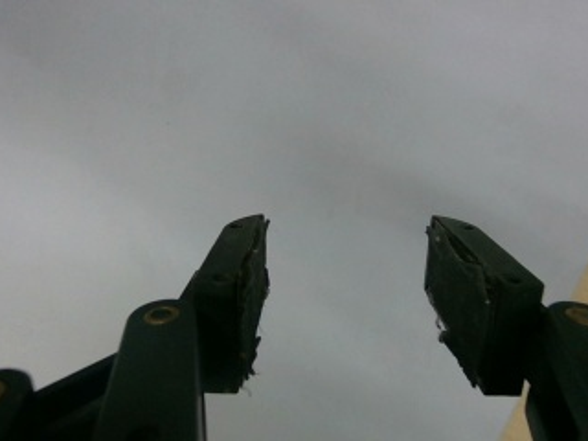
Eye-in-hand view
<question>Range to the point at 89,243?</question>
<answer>219 mm</answer>
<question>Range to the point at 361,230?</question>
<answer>207 mm</answer>
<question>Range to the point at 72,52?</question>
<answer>214 mm</answer>
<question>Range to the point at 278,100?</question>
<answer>207 mm</answer>
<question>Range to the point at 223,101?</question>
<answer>209 mm</answer>
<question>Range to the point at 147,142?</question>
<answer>214 mm</answer>
